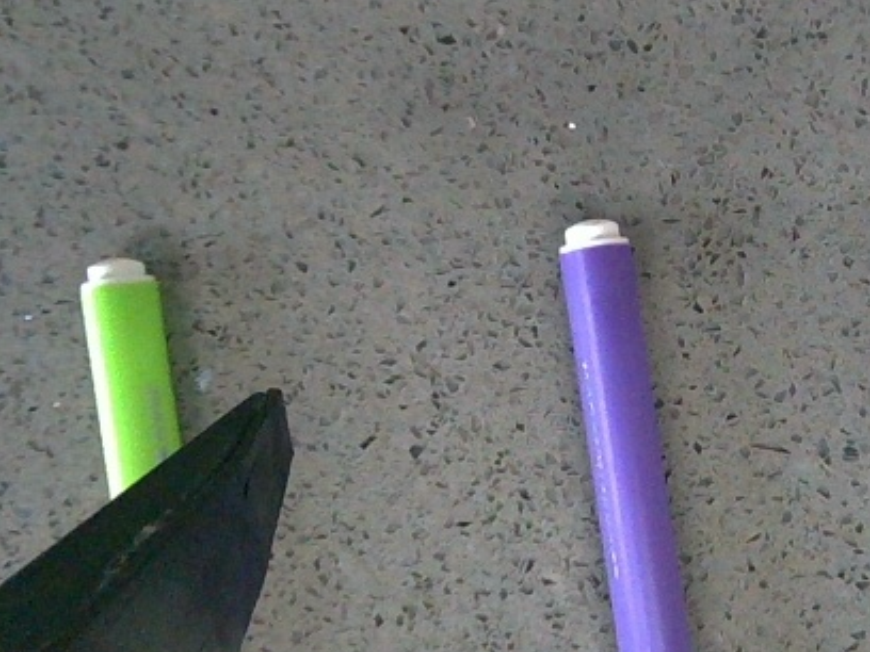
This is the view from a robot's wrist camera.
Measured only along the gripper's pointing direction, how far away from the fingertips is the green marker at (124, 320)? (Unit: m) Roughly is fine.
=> 0.07 metres.
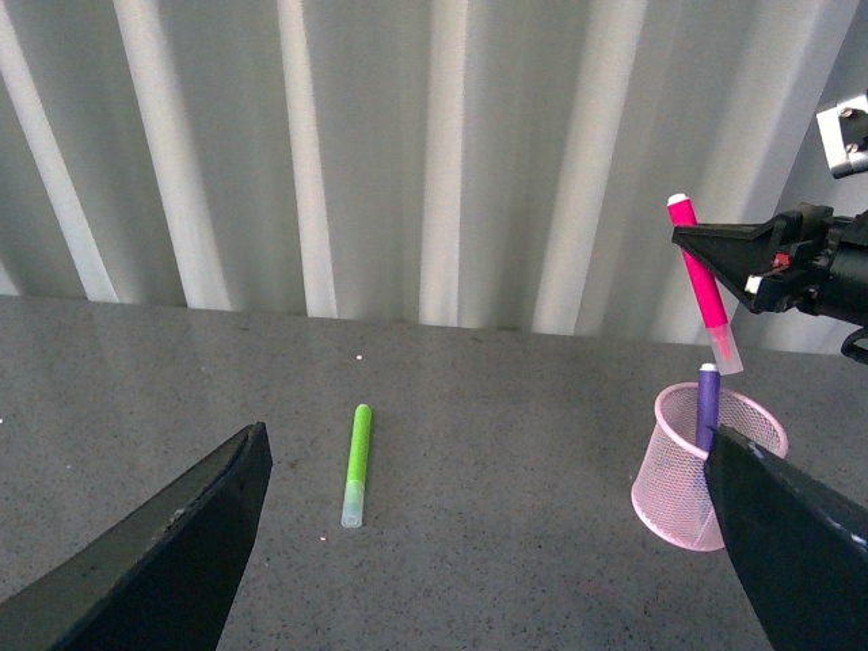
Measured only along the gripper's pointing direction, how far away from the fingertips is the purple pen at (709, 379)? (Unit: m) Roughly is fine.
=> 0.26 metres.
